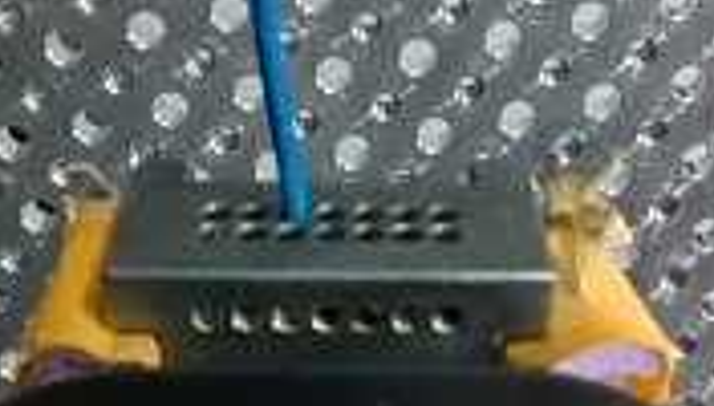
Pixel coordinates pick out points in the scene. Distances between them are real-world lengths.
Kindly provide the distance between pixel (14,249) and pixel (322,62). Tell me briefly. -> Estimated: 9.4 cm.
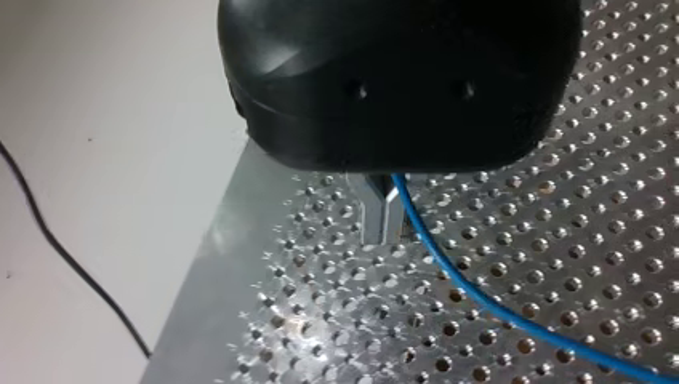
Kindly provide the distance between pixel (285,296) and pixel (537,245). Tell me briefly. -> Estimated: 15.5 cm.
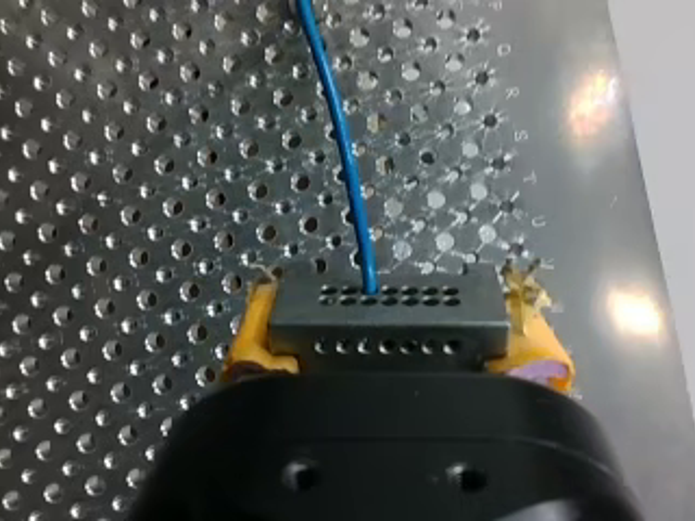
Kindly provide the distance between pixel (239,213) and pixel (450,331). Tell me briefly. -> Estimated: 20.9 cm.
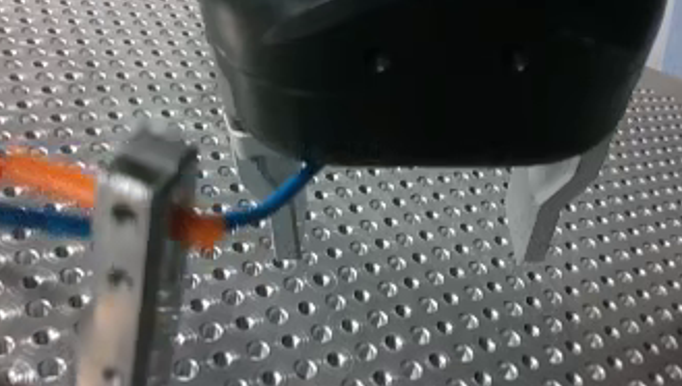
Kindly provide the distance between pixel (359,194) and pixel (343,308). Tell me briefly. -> Estimated: 8.7 cm.
